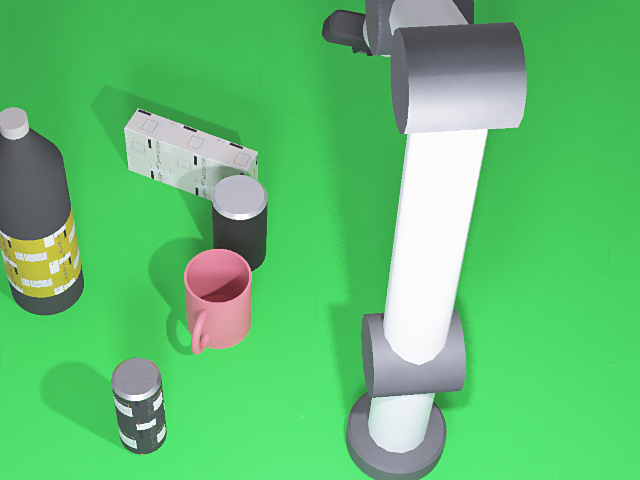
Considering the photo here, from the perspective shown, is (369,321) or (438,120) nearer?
(438,120)

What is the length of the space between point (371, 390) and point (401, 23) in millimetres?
381

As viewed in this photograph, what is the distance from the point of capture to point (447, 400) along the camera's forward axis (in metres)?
1.574

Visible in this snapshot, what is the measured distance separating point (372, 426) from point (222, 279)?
0.882 ft

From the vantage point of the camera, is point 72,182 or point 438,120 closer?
point 438,120

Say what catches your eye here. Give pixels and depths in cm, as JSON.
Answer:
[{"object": "can", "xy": [241, 218], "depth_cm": 156.6}, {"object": "mug", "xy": [218, 285], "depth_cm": 162.3}]

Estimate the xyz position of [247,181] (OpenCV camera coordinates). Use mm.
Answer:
(-86, -69, 1594)

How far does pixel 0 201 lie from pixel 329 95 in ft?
1.834

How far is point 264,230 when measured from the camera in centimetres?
161.8

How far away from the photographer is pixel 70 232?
1.530 m

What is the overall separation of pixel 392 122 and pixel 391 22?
555mm

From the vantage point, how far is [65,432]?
1527 mm

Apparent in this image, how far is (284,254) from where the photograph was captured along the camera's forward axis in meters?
1.684

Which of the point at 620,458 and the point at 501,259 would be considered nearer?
the point at 620,458

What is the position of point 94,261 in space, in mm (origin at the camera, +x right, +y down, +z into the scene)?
(-279, 27, 1664)

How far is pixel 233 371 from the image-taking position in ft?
5.194

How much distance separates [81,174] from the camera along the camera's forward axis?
5.716ft

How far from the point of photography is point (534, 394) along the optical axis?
1584 mm
